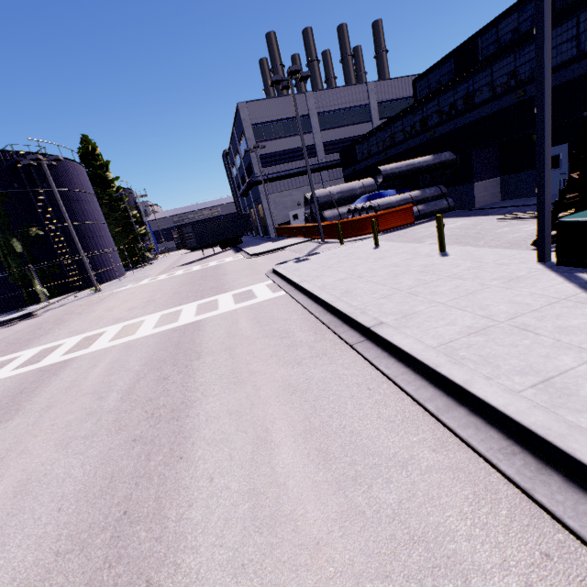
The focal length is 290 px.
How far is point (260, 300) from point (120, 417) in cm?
573

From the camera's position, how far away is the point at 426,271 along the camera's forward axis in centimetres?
796

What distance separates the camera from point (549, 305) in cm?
467

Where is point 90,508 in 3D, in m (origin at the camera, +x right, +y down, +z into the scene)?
(-2.27, 2.41, 3.28)

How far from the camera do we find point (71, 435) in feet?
15.7

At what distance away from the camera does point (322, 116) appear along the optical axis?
35.2m

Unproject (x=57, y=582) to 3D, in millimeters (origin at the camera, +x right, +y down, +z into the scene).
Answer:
(-2084, 2553, 2590)

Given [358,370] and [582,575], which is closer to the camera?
[582,575]

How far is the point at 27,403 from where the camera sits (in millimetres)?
6410

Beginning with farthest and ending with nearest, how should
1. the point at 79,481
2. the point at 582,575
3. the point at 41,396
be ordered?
1. the point at 41,396
2. the point at 79,481
3. the point at 582,575

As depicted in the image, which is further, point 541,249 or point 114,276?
point 114,276

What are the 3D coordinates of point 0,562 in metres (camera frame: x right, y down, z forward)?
(-2.90, 2.66, 2.90)

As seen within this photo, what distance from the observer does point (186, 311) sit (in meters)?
11.0

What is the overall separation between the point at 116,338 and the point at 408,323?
9098mm

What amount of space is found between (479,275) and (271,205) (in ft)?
103

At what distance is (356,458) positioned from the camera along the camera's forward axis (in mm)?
3107

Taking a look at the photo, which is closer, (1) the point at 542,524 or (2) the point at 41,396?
(1) the point at 542,524

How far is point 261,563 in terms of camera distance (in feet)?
7.75

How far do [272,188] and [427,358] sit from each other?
34317mm

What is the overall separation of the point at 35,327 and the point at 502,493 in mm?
19716

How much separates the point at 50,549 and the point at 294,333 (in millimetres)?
4765

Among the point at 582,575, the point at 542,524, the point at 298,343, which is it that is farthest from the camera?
the point at 298,343

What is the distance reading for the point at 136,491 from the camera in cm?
337
